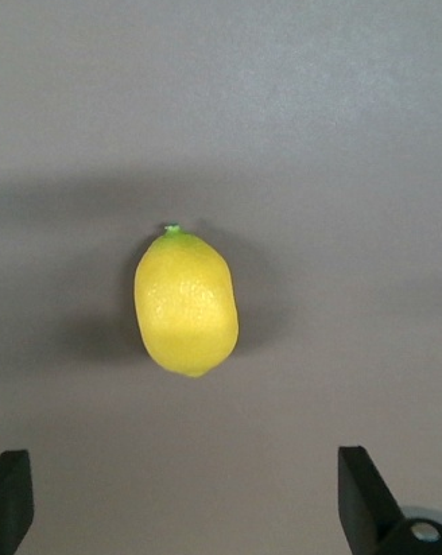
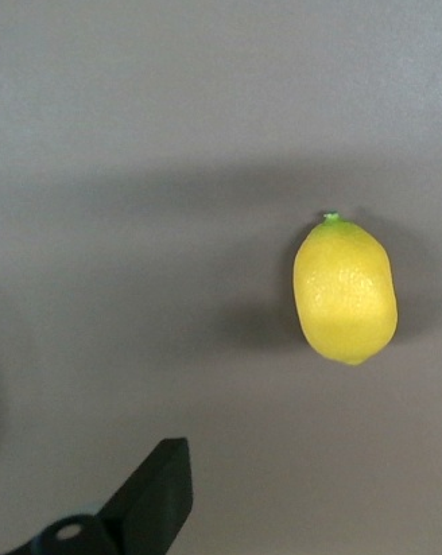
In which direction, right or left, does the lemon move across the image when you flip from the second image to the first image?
left

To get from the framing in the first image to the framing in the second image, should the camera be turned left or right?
left

